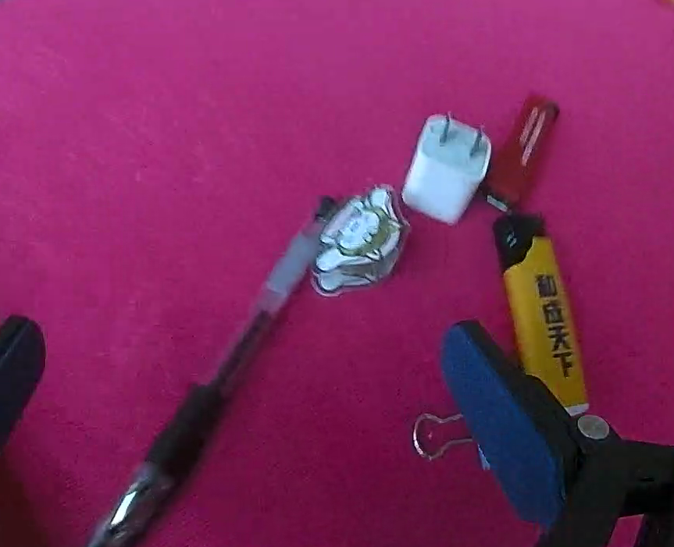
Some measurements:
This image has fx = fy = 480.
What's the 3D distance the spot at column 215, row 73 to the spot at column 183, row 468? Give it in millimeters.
My estimate is 180 mm.
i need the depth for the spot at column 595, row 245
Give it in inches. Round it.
8 in from the camera.
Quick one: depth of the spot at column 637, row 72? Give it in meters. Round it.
The depth is 0.28 m.
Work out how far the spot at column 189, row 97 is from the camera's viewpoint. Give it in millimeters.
Roughly 205 mm.
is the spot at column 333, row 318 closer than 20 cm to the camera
Yes
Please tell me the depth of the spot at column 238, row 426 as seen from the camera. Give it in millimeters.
It's about 141 mm away.
